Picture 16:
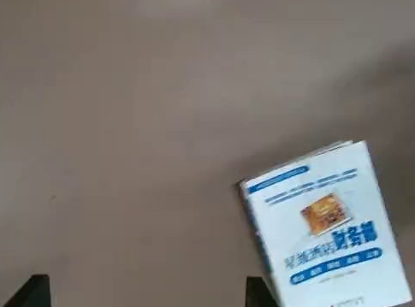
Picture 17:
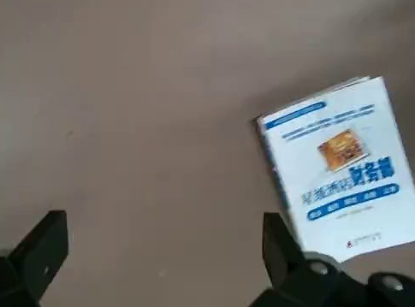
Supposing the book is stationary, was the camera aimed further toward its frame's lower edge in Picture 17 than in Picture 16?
Yes.

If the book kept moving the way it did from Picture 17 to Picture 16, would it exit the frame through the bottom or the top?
The bottom.

